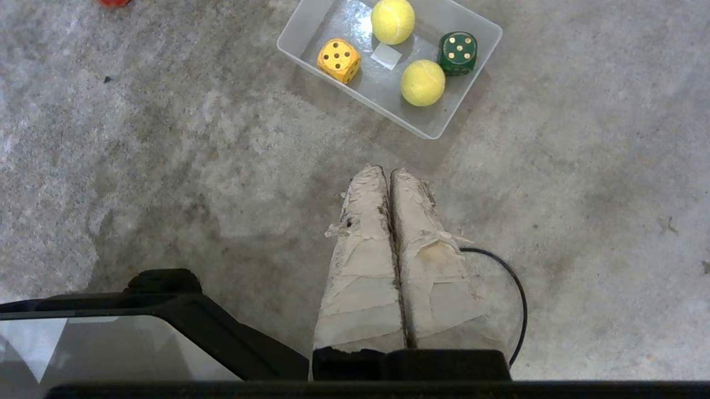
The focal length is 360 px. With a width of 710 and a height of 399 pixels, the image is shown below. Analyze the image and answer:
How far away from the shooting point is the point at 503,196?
21.83 inches

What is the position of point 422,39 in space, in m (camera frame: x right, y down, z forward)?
(0.106, -0.255, 0.556)

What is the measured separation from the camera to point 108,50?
595 millimetres

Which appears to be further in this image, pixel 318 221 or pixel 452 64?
pixel 318 221

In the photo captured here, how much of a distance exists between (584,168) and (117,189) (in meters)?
0.760

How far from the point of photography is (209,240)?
0.585 metres

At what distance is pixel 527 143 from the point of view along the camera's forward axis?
21.70 inches

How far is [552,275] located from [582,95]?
0.286 meters

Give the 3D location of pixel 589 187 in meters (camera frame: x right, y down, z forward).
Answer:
(0.365, -0.023, 0.548)

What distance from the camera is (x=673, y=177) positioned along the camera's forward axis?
21.50 inches

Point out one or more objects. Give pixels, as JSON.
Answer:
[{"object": "clear box", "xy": [333, 22]}]

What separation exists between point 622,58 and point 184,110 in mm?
702

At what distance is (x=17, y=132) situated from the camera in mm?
608

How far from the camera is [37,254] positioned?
60.6cm

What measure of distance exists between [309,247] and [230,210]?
0.474 ft

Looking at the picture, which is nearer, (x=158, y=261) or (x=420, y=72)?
(x=420, y=72)

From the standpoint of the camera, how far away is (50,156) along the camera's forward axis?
60.3 cm

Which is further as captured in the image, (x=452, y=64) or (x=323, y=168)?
(x=323, y=168)
